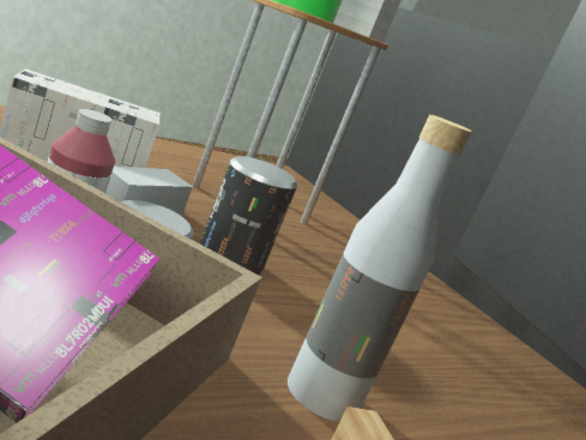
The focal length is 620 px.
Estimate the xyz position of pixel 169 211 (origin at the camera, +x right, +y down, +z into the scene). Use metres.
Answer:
(-0.129, -0.009, 0.640)

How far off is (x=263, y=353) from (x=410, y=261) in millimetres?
159

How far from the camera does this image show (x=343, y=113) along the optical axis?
43.33 inches

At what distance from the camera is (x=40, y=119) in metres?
0.680

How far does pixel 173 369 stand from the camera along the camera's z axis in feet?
1.217

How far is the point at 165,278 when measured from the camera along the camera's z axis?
1.605ft

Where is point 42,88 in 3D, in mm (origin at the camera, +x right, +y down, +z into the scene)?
(-281, -148, 668)

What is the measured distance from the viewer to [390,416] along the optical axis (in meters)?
0.516

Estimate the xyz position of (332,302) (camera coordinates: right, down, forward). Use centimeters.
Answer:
(2.8, 6.0, 46.5)

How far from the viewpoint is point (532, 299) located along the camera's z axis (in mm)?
484

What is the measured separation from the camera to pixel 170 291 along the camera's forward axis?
1.608ft

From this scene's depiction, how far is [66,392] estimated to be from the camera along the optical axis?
27.3 centimetres

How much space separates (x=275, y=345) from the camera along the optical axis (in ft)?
1.790
